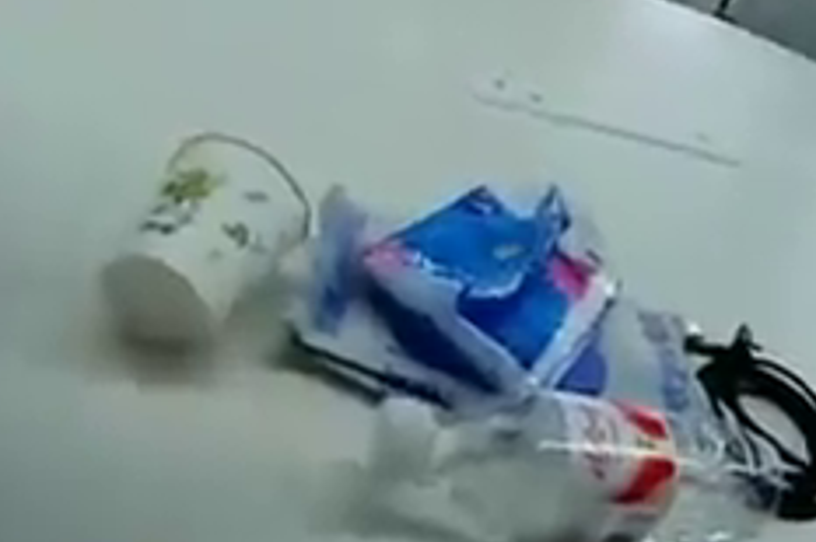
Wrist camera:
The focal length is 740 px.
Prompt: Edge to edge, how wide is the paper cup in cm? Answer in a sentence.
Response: For the paper cup, the width is 5.3 cm.

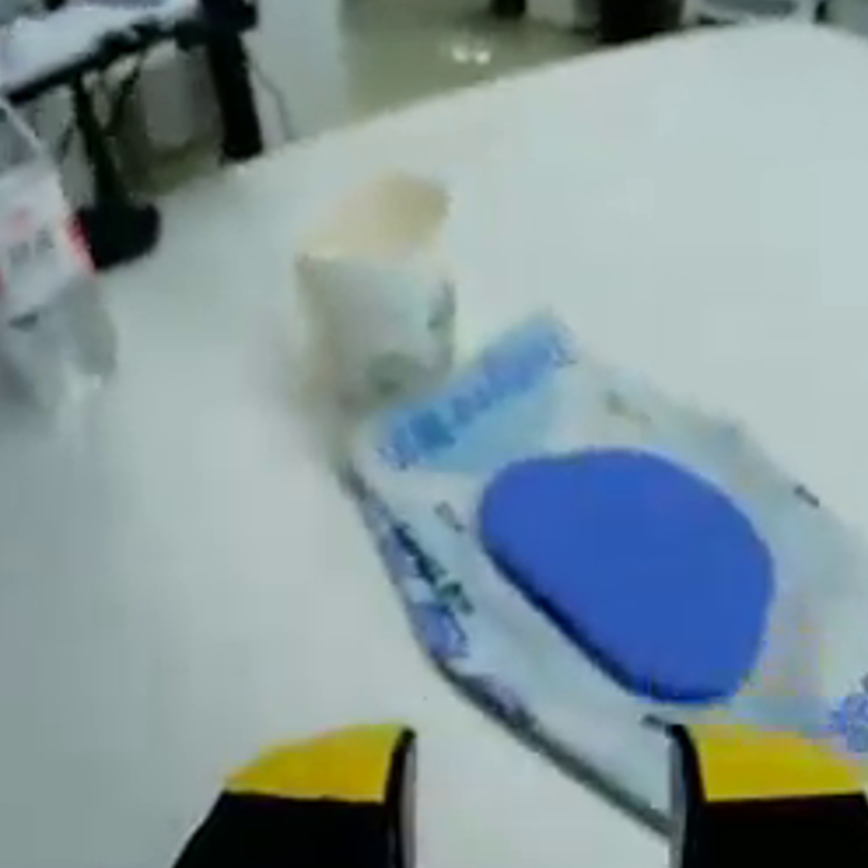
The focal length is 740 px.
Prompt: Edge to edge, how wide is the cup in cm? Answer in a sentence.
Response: For the cup, the width is 5.6 cm.

